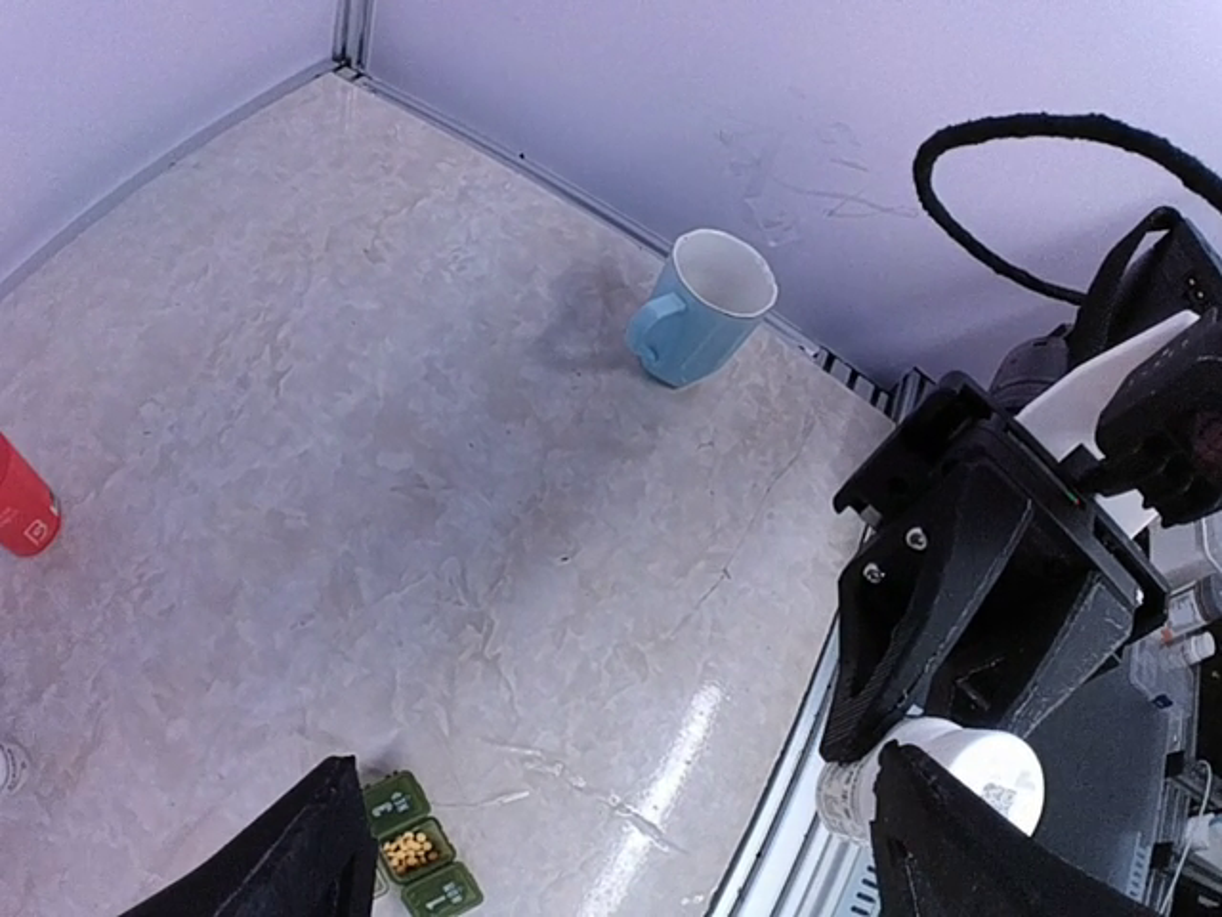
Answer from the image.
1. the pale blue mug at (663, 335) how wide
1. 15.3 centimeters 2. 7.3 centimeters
2. 7.3 centimeters
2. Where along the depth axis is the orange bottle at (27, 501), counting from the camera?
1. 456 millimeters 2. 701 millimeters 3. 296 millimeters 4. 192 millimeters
3. 296 millimeters
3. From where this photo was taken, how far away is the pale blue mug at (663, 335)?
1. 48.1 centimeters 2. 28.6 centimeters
1. 48.1 centimeters
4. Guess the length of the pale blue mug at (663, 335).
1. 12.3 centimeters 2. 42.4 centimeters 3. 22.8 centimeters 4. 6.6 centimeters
1. 12.3 centimeters
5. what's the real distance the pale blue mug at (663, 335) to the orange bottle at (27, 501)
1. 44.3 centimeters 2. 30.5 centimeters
1. 44.3 centimeters
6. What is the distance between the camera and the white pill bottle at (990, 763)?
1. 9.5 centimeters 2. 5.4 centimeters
1. 9.5 centimeters
